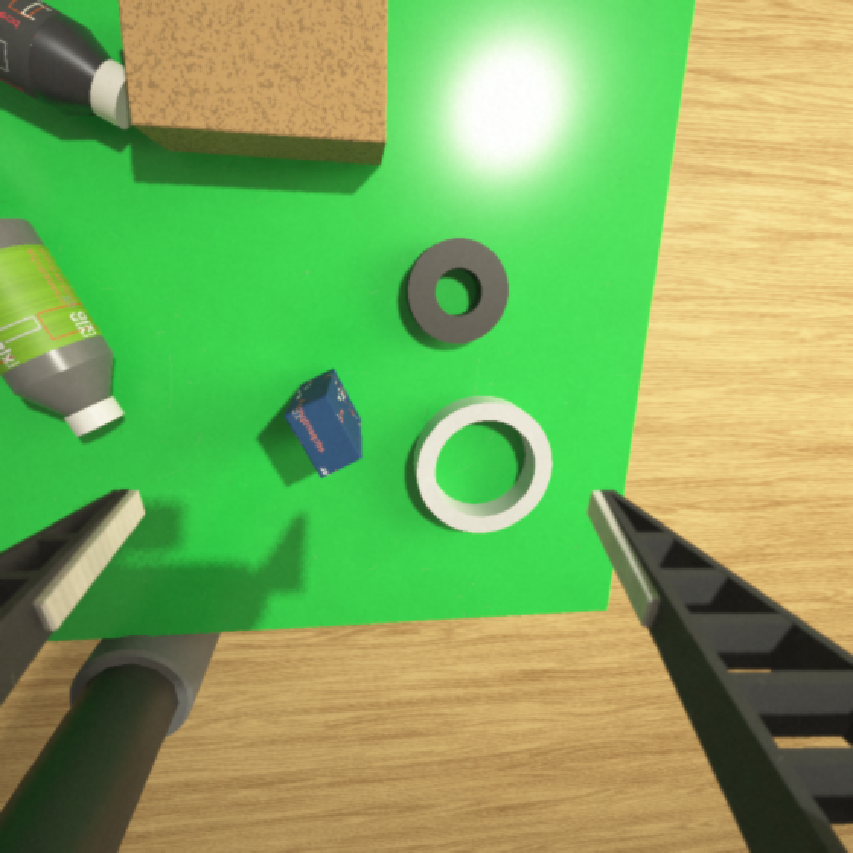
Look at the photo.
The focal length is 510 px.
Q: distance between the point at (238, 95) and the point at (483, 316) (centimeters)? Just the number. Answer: 18.9
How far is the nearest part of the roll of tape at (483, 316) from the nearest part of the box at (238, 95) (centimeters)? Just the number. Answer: 6.0
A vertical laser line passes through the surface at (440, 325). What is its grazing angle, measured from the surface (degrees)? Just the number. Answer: 90
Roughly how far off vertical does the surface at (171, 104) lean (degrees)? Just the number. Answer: 90
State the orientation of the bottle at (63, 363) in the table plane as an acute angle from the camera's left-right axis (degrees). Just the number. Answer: 66
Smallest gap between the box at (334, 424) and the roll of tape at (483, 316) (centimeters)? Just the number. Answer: 6.7
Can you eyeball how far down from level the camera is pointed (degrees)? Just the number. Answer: 73
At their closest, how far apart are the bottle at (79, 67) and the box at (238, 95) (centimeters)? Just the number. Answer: 0.5
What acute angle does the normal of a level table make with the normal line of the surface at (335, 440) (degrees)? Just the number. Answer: 0
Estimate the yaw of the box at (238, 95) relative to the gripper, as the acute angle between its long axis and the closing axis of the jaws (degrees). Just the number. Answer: 1
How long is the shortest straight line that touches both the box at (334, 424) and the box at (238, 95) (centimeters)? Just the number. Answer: 13.4
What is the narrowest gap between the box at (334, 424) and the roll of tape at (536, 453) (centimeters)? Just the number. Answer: 4.7
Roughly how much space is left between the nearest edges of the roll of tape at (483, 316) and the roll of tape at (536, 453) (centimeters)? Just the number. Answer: 4.3
